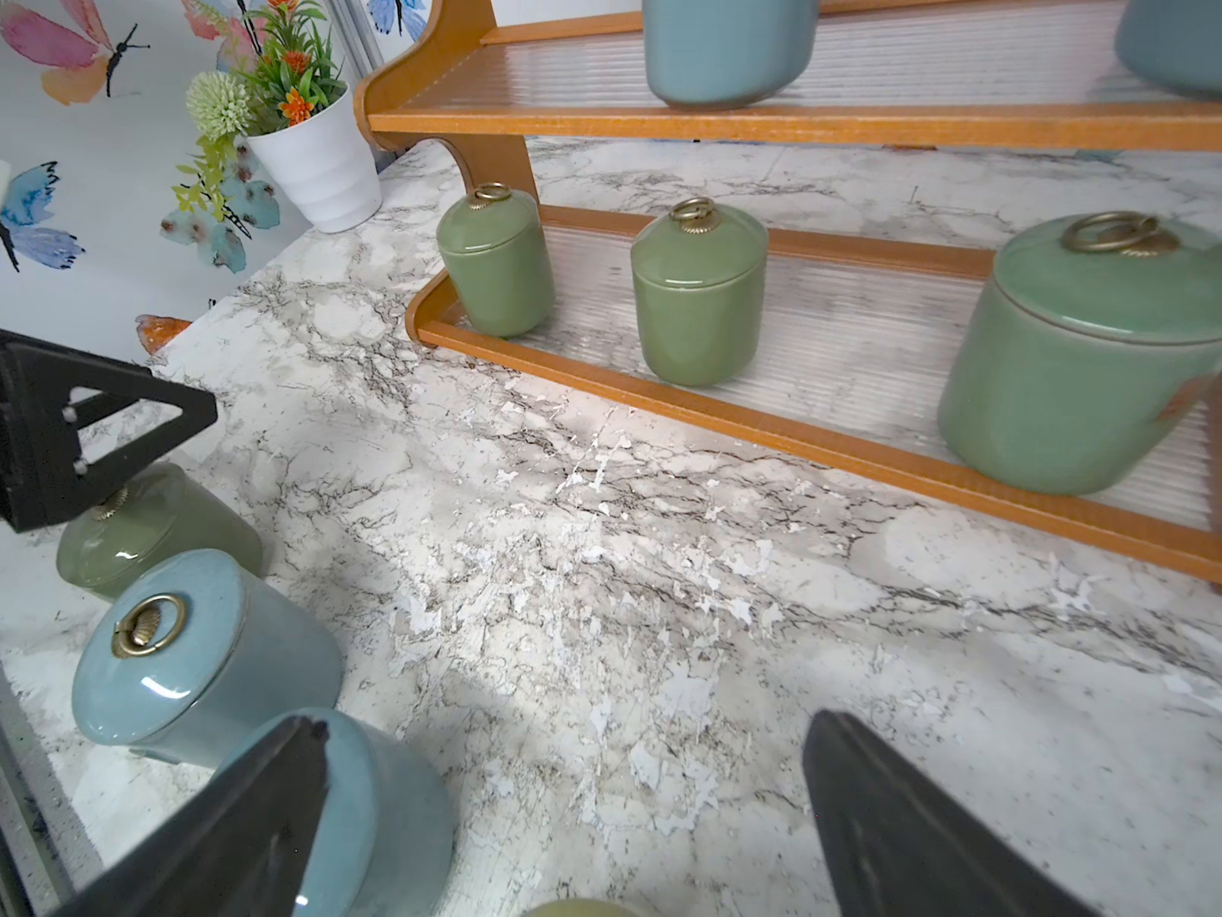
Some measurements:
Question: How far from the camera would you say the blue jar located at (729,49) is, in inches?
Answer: roughly 8.2 inches

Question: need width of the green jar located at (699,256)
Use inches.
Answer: roughly 2.8 inches

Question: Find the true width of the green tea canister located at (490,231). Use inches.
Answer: roughly 2.8 inches

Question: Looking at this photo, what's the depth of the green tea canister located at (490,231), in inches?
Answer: roughly 13.3 inches

